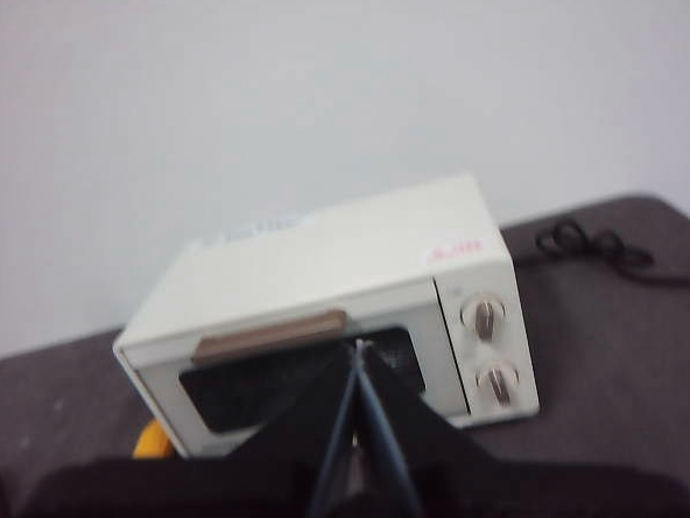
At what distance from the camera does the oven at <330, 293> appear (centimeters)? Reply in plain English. Seen from the camera, the oven at <330, 293> lies at a depth of 44.5 cm.
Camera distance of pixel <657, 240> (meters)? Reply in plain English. Along the camera's viewing axis, pixel <657, 240> is 0.722 m out.
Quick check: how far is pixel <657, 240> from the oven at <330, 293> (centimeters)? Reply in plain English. Taking depth into account, pixel <657, 240> and the oven at <330, 293> are 52.9 cm apart.
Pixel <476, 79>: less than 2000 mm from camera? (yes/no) Yes
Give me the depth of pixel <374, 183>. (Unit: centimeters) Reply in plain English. The depth of pixel <374, 183> is 83.3 cm.
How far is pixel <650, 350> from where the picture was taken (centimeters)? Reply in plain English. The distance from the camera to pixel <650, 350> is 55.4 cm.
